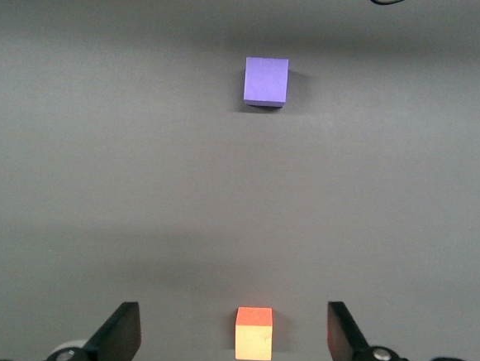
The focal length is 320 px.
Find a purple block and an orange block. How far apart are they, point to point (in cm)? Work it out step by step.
Purple block: pixel (267, 74), depth ≈ 45.8 cm
Orange block: pixel (254, 320), depth ≈ 53.8 cm
Offset across the image ≈ 38.5 cm
Depth offset = 53.8 - 45.8 = 8.0 cm
Total distance = √(offset across the image² + depth offset²) = √(38.5² + 8.0²) = 39.3 cm
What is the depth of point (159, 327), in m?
0.59
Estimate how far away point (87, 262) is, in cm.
58.2
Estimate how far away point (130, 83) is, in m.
0.53
